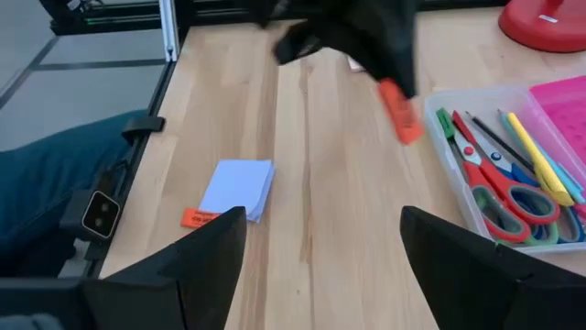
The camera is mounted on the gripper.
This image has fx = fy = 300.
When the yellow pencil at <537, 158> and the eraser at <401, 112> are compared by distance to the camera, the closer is the eraser.
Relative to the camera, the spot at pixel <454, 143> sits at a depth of 15 inches.
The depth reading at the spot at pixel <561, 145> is 13 inches.
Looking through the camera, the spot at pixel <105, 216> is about 13 inches away.
